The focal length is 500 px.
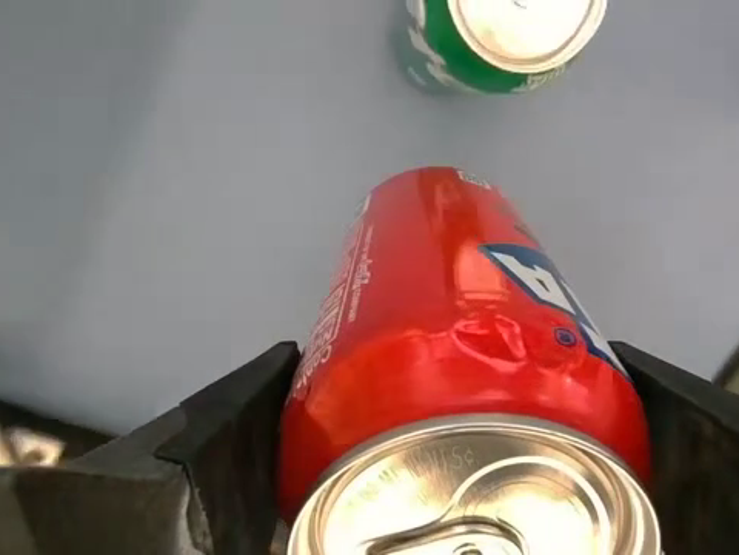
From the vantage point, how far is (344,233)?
292mm

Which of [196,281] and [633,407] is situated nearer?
[633,407]

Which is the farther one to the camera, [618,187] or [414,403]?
[618,187]

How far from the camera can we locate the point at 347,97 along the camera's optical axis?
27.2cm

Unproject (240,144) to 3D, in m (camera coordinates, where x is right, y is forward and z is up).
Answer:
(-0.068, 0.272, 0.071)

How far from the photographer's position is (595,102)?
0.950 ft

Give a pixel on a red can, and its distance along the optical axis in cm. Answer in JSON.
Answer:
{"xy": [448, 322], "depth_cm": 7.4}

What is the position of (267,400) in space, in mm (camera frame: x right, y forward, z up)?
(-17, 84, -20)

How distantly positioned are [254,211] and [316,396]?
220 mm

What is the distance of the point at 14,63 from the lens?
0.820ft

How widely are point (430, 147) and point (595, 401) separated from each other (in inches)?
9.23

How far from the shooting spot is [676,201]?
31.4cm

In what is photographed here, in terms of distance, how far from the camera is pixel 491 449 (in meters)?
0.068

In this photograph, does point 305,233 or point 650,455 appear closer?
point 650,455

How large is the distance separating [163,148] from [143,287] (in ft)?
0.252

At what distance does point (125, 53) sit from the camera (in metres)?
0.254

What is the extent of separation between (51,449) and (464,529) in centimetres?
28.7

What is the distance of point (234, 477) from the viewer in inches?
2.89
